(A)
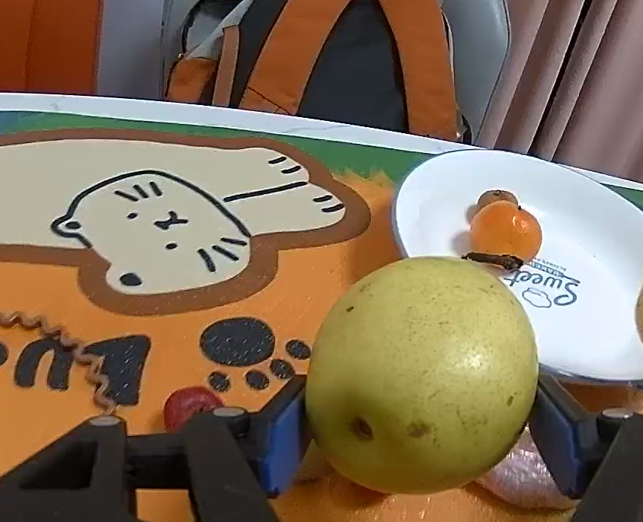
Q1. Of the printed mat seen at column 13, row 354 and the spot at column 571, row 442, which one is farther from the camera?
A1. the printed mat seen at column 13, row 354

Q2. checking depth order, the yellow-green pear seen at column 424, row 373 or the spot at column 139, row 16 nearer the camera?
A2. the yellow-green pear seen at column 424, row 373

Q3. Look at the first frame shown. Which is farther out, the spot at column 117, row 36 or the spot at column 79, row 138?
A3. the spot at column 117, row 36

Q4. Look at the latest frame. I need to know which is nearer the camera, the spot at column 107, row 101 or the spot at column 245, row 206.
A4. the spot at column 245, row 206

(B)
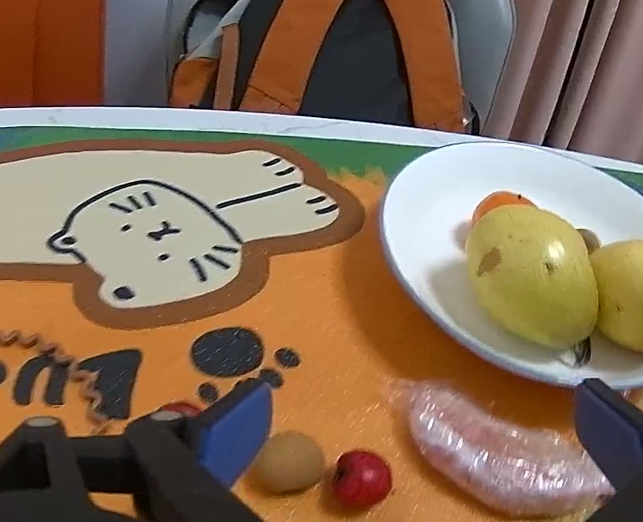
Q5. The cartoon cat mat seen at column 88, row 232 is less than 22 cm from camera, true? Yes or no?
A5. no

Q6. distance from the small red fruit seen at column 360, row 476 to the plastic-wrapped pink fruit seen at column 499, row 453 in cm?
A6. 6.1 cm

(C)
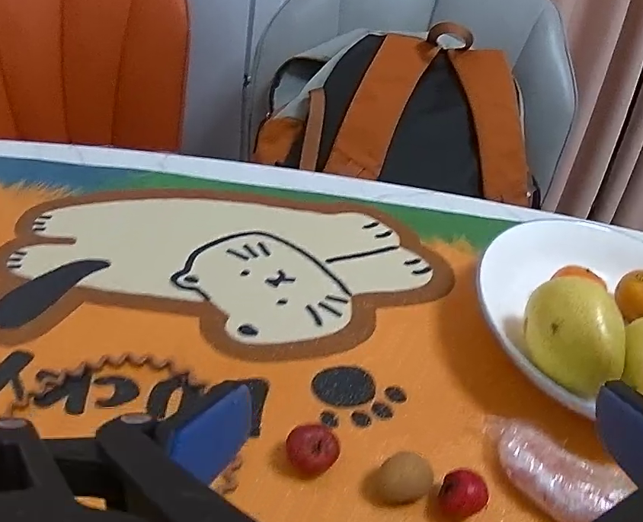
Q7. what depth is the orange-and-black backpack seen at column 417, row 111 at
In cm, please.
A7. 70.8 cm

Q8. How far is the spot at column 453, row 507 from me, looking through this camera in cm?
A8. 25.1 cm

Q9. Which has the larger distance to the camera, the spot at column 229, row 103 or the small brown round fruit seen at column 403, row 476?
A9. the spot at column 229, row 103

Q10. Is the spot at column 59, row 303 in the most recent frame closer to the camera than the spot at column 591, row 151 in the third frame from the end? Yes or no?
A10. yes

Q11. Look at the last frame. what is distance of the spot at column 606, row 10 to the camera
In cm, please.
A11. 128.9 cm

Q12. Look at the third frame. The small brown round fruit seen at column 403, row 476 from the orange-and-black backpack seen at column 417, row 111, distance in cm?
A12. 54.7 cm

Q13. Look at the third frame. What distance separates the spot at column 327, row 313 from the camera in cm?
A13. 37.2 cm

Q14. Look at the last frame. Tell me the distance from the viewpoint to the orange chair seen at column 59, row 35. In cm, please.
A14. 87.5 cm

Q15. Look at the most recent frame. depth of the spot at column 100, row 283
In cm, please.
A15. 37.0 cm

